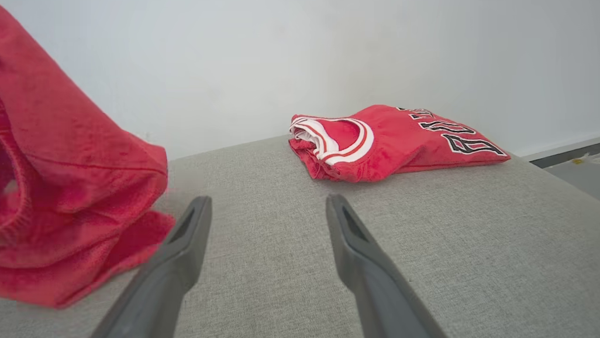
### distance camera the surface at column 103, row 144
0.176 meters

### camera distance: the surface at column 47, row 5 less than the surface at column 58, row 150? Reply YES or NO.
NO

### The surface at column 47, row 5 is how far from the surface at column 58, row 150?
0.458 meters

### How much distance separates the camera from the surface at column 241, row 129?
0.592 meters

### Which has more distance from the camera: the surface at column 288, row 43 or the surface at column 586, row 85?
The surface at column 586, row 85

